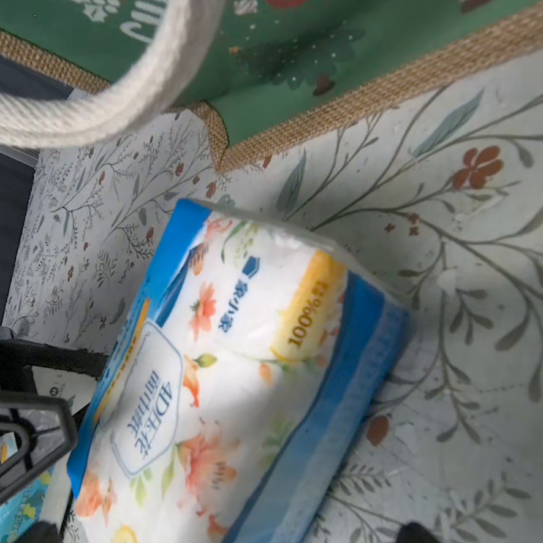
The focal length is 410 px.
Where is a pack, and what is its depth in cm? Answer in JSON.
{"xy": [221, 396], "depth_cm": 11.9}
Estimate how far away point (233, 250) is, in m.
0.127
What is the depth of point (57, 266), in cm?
49.7
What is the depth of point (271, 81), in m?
0.211
